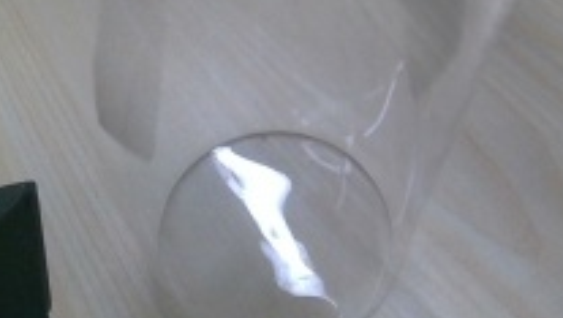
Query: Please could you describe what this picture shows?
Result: A clear, round-ended container with a bright white patch on it is seen against a pale wood-grain surface, with a dark object at the left edge.
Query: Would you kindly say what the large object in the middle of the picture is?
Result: A clear, see-through container
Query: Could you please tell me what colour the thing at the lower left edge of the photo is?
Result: Very dark, almost black
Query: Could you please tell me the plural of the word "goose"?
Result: Geese
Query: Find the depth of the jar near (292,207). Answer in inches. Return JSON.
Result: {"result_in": 6.2}
